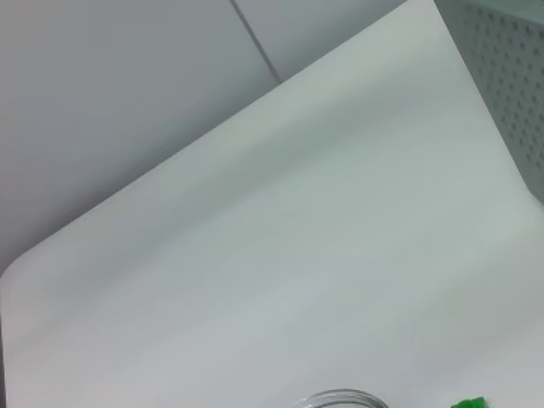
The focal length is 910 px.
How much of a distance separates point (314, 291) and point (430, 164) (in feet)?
0.384

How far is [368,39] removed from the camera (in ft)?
2.594

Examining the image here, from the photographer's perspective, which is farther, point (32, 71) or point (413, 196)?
point (32, 71)

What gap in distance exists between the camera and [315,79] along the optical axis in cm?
78.2

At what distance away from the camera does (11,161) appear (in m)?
0.789

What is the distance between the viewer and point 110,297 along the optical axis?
66.7 cm

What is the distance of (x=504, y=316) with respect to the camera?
0.449m

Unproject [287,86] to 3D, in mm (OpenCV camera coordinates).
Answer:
(13, -104, 800)

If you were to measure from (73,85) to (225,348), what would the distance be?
0.331m

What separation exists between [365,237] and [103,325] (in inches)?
7.94

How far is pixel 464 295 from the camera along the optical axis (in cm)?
47.5

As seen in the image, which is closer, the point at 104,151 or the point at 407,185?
the point at 407,185

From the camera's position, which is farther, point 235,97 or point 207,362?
point 235,97

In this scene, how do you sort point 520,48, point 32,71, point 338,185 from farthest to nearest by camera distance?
point 32,71, point 338,185, point 520,48

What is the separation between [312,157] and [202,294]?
13.9cm

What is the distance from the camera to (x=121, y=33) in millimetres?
781

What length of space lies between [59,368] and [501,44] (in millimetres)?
383

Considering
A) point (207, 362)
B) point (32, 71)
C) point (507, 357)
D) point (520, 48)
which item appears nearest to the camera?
point (520, 48)

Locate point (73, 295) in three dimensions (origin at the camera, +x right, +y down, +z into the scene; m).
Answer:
(-0.149, 0.069, 0.699)

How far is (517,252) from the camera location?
480 millimetres

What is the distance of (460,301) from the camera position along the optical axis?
47.4cm

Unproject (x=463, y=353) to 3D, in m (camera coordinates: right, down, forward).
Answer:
(0.093, 0.073, 0.445)

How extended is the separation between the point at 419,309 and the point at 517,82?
0.468ft
